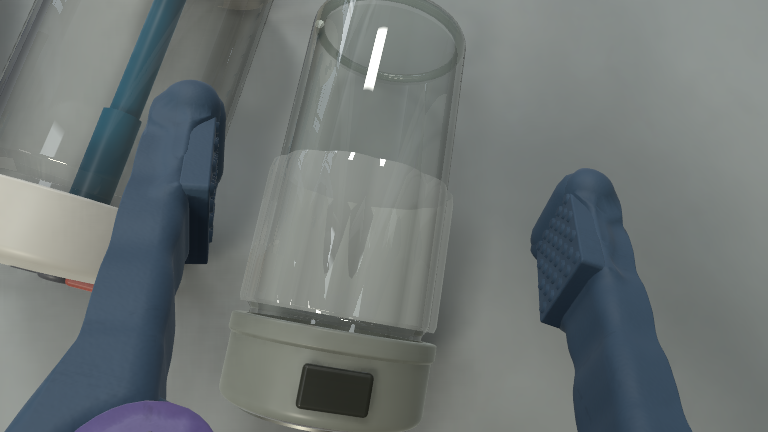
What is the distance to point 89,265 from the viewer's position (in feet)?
0.480

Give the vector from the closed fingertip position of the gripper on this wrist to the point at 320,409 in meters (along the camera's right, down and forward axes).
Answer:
(-0.021, 0.069, 0.007)

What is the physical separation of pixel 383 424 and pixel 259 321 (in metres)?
0.051

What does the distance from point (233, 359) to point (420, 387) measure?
6.4 centimetres

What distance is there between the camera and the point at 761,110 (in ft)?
0.933

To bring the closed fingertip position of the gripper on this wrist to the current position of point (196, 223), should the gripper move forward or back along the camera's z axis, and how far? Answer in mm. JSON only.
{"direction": "back", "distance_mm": 37}

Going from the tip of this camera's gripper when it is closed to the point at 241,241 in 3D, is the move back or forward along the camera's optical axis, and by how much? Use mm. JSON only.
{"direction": "forward", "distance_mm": 86}

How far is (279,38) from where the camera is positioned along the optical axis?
23.9 centimetres

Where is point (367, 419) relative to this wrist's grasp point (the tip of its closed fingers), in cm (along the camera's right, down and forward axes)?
(-0.7, 7.4, 1.3)

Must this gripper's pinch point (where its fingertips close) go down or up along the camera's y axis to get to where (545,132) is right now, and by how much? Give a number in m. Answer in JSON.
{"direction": "up", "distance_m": 0.032}

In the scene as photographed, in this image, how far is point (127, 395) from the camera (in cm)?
6.0

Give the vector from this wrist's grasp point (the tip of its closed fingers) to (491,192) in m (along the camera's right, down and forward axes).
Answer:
(0.053, 0.000, 0.111)

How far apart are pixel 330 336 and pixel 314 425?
2.6 cm

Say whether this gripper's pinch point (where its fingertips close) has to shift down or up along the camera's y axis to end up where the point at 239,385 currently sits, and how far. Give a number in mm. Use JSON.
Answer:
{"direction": "down", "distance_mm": 66}

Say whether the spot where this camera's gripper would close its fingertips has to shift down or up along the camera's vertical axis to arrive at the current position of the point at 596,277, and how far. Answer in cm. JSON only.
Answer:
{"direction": "down", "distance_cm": 2.6}

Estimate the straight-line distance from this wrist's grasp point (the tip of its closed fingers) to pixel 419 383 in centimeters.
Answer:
7.6

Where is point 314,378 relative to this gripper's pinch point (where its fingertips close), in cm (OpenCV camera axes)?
(-2.3, 6.1, 0.8)

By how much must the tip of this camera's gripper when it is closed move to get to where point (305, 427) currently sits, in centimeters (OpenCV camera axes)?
(-2.6, 7.8, 1.4)

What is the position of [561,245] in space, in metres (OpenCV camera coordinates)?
(0.043, 0.007, 0.118)

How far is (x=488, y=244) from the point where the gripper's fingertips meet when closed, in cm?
12.1
